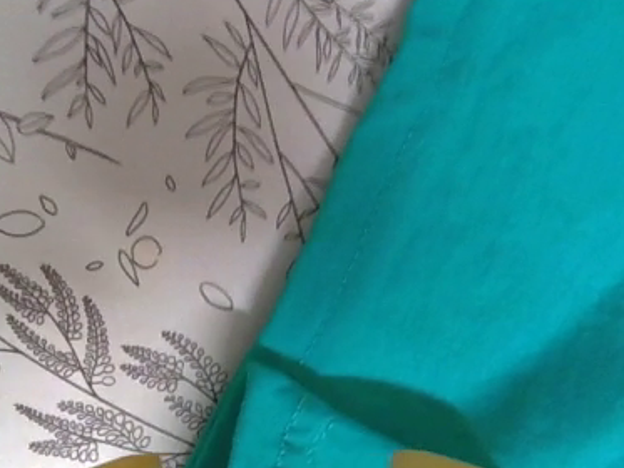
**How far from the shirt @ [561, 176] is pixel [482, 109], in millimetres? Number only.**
26

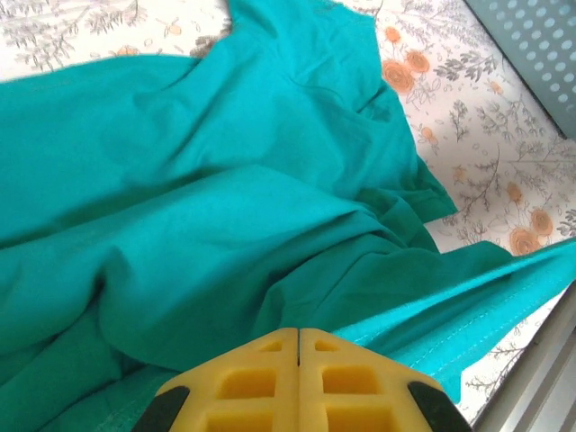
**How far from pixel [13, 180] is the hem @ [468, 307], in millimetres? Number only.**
227

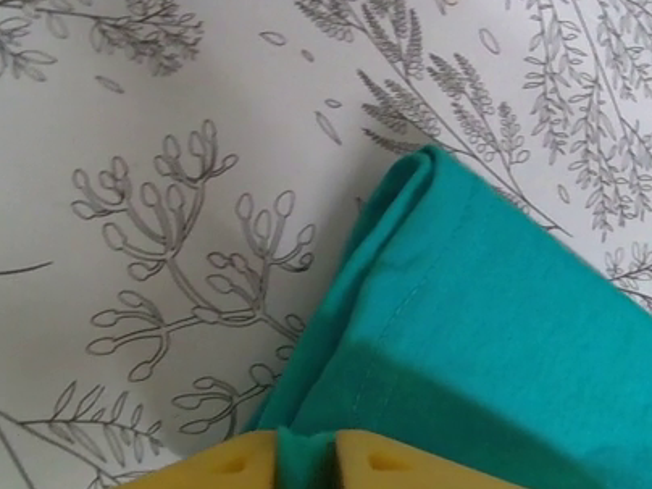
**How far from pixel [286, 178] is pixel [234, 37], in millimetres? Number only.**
33

